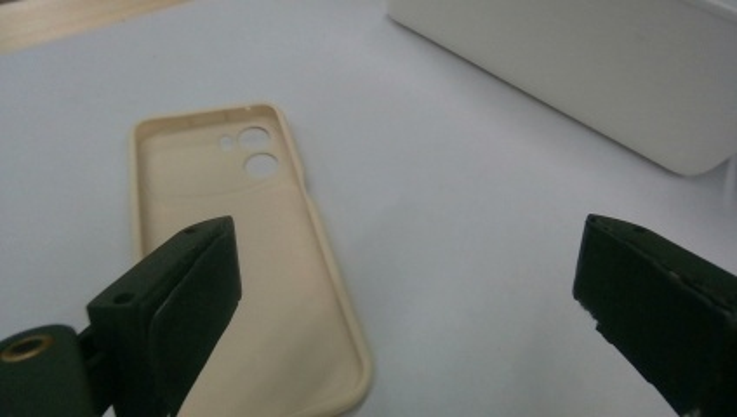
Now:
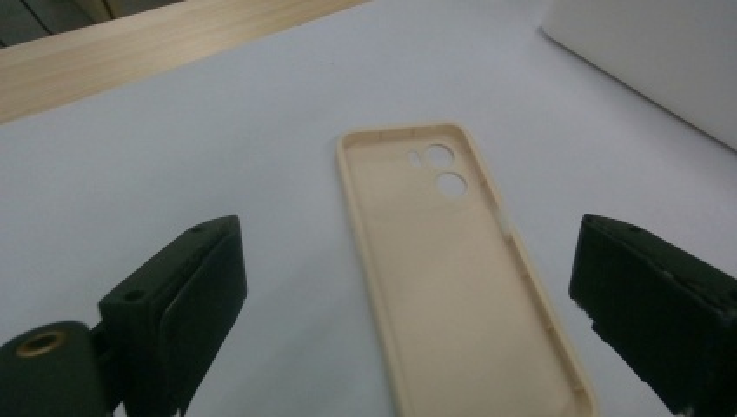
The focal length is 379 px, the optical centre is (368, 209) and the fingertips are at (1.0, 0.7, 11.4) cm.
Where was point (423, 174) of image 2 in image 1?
[232, 157]
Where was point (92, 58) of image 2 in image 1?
out of view
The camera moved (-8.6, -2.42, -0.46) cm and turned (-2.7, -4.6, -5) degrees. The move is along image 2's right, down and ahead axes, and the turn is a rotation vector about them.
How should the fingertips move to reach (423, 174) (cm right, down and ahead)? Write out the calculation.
Same point in image 1: (232, 157)
Lens distortion: small
Without the rotation = (232, 157) rotated by (2.7, 4.6, 5) degrees = (270, 130)
Parallax in x = 270 - 423 = -153 px
Pixels from centre = 270 - 368 = -98 px
Depth = (focal length * move right - pixels from centre * move ahead) / parallax = (379 * (-8.6) - (-98) * (-0.46)) / (-153) = (-3259.4 - 45.08) / (-153) = -3304.48 / (-153) = 21.6 cm
Right of the camera = (x - centre x) * depth / focal length = (423 - 368) * 21.6 / 379 = 3.1 cm
Down from the camera = (y - centre y) * depth / focal length = (174 - 209) * 21.6 / 379 = -2.0 cm
Offset = (right, down, depth) - fingertips = (3.1, -2.0, 21.6) - (1.0, 0.7, 11.4) = (2.1, -2.7, 10.2) cm
Between the fingers? no
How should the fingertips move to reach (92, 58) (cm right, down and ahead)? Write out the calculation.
Same point in image 1: out of view, so can't triangulate
Depth: about 25.3 cm
Right of the camera: about -18.7 cm
Down from the camera: about -10.2 cm
Offset = (right, down, depth) - fingertips = (-18.7, -10.2, 25.3) - (1.0, 0.7, 11.4) = (-19.7, -10.9, 13.9) cm
Between the fingers? no
